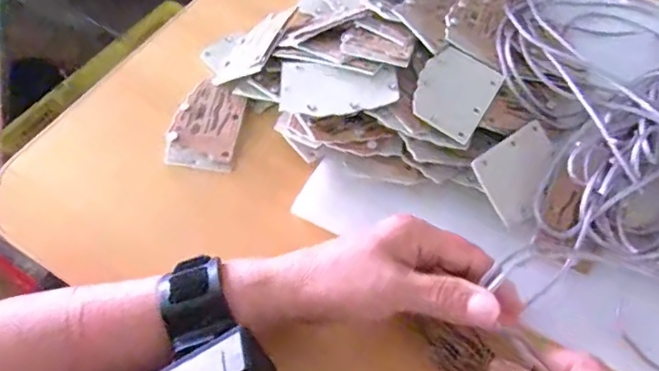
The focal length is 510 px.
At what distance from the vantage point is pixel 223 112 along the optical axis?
0.409 metres

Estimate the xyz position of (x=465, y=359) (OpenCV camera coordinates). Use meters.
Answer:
(0.080, 0.102, 0.298)

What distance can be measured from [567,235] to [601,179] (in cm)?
4.8

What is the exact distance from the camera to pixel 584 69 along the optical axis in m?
0.427

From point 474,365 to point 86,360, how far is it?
0.216 metres

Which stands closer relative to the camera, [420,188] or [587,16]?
[420,188]

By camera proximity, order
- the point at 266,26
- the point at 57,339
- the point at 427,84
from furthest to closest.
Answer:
the point at 266,26 > the point at 427,84 > the point at 57,339

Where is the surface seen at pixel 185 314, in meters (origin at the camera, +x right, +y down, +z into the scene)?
(-0.079, 0.071, 0.278)

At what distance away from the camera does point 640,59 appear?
0.454 meters

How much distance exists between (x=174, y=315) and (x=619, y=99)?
375 mm

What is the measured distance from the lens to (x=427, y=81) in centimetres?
38.1

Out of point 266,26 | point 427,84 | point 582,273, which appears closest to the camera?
point 582,273

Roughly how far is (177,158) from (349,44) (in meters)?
0.160

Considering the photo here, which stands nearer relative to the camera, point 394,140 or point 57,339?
point 57,339

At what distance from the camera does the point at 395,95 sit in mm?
368

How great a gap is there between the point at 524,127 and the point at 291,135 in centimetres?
17.8

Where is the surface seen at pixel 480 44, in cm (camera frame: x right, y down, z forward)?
(12.3, -11.5, 41.4)

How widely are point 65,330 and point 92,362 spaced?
0.023m

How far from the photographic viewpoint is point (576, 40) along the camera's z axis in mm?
466

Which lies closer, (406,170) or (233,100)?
(406,170)

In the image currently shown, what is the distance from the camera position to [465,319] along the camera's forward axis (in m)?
0.260

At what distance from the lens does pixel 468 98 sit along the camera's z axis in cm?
38.1

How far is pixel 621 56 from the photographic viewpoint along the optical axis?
17.95 inches
